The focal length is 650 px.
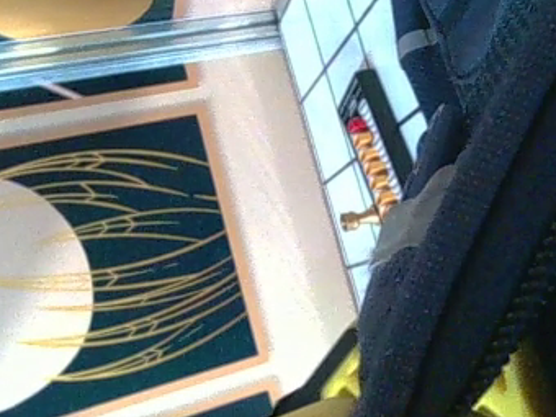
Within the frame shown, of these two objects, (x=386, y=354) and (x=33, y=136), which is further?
(x=33, y=136)

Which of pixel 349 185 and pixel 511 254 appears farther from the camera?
pixel 349 185

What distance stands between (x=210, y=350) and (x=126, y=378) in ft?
0.315

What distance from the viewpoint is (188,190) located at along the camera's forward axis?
0.802 metres

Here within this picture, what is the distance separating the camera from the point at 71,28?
2.492 feet

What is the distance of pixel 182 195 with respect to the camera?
2.623 feet

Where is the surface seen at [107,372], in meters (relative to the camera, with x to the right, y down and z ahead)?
(-0.189, 0.183, 0.751)

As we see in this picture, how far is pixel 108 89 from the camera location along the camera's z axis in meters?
0.804

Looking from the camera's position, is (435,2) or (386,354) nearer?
(386,354)

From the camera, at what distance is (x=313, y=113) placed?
0.726 m

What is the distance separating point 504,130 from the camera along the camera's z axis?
0.064 m

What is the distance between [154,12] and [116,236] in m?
0.264

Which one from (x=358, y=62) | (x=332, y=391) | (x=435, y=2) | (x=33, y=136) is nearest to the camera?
(x=332, y=391)

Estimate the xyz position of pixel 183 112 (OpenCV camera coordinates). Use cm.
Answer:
(-11.5, -12.0, 81.7)

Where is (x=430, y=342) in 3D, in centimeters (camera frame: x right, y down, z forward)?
(1.6, 1.4, 6.6)

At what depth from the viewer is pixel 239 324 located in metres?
0.786

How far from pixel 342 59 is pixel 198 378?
1.322 ft

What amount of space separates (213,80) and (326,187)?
0.705 ft

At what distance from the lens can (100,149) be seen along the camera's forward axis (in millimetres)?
791

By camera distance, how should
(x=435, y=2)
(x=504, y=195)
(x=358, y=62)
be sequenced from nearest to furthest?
(x=504, y=195) < (x=435, y=2) < (x=358, y=62)

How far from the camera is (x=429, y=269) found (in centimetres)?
6.5

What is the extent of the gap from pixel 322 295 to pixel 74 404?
305 mm

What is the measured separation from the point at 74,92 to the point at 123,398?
1.180 feet
